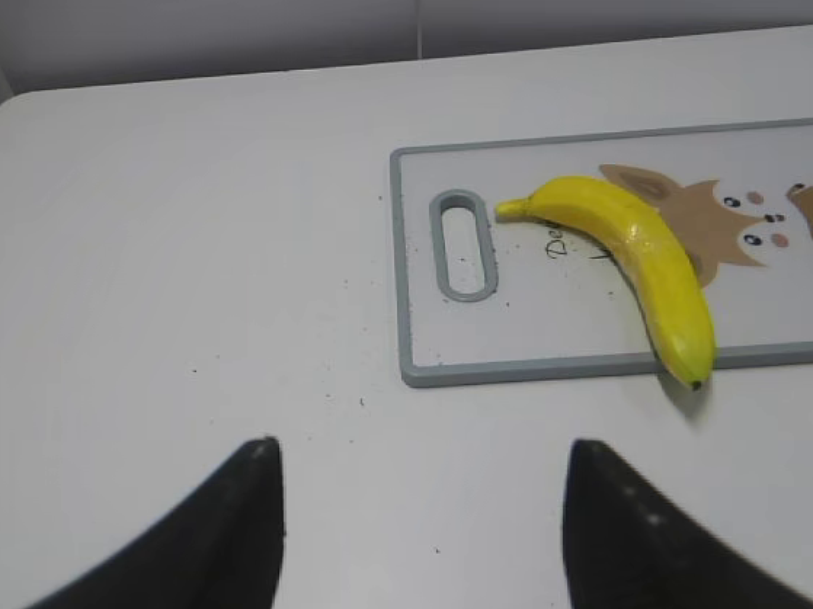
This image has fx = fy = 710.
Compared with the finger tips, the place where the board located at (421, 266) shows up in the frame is higher.
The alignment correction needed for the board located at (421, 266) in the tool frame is 0.5 cm right and 8.3 cm down.
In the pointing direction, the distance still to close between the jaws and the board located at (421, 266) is 36.8 cm.
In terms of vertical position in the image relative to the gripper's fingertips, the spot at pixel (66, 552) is further down.
